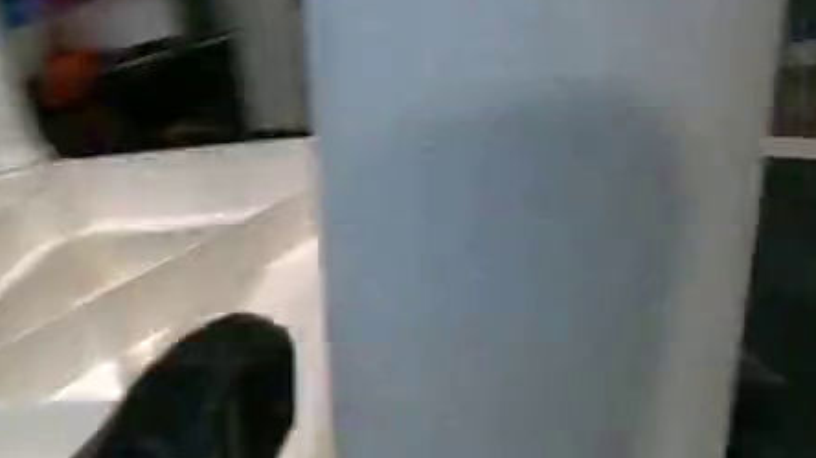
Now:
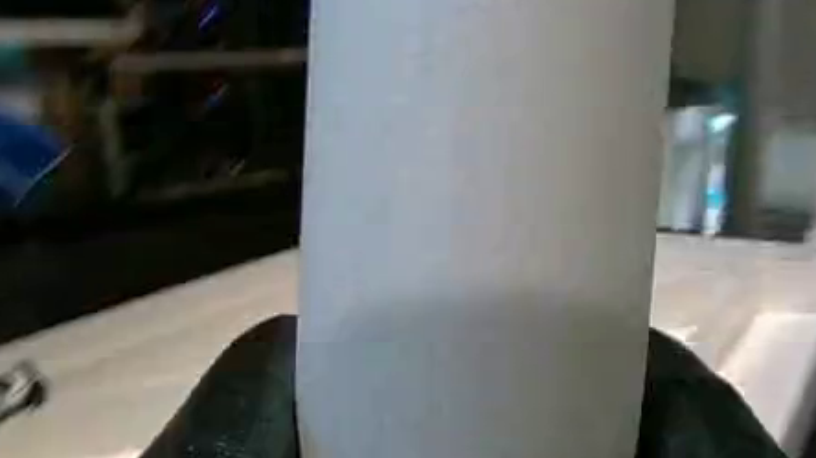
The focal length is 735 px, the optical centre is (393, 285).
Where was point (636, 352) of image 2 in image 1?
on the gripper
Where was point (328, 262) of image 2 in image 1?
moved
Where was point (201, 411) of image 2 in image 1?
on the gripper
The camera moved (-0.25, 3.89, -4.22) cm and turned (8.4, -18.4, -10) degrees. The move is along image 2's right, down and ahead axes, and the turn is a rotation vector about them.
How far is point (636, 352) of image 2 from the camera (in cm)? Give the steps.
Same point in image 1: it moves with the camera, so can't triangulate
Estimated depth: about 8.2 cm
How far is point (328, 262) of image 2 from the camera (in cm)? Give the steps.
Same point in image 1: it moved, so can't triangulate
Estimated depth: about 8.0 cm
